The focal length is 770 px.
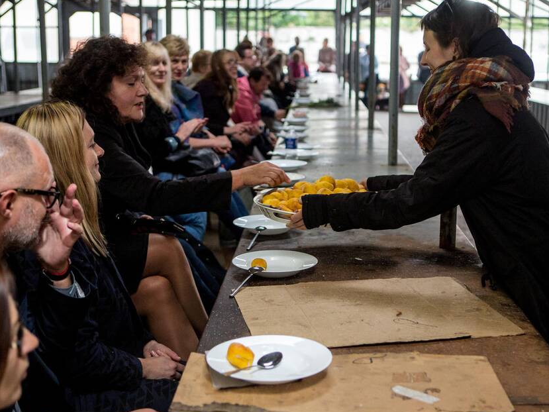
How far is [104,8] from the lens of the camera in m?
3.88

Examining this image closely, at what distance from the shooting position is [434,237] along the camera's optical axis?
2836 mm

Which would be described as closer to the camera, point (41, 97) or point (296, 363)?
point (296, 363)

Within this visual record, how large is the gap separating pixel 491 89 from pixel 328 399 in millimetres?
1158

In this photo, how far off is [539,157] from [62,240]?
1359 mm

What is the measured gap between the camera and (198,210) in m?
2.97

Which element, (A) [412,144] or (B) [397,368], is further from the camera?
(A) [412,144]

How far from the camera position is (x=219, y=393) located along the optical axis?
149 cm

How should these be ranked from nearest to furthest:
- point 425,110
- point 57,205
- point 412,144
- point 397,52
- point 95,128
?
point 57,205, point 425,110, point 95,128, point 397,52, point 412,144

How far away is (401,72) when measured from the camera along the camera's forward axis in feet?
58.2

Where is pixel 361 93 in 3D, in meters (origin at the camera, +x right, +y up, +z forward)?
(2.43, 3.13, 21.35)

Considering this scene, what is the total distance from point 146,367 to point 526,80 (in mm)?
1451

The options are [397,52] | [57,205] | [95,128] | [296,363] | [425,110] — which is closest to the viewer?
[296,363]

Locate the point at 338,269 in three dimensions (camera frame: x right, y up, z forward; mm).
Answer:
(198, -196, 2396)

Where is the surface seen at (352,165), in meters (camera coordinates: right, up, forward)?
(0.48, 0.25, 4.77)

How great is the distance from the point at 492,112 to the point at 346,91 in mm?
14424

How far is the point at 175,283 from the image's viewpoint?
3101mm

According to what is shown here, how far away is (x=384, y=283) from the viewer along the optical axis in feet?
7.25

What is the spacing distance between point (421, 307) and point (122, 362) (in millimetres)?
902

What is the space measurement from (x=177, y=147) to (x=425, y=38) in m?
2.65

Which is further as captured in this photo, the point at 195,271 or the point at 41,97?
the point at 41,97

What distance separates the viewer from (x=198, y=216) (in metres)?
4.50

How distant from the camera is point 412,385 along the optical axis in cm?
152
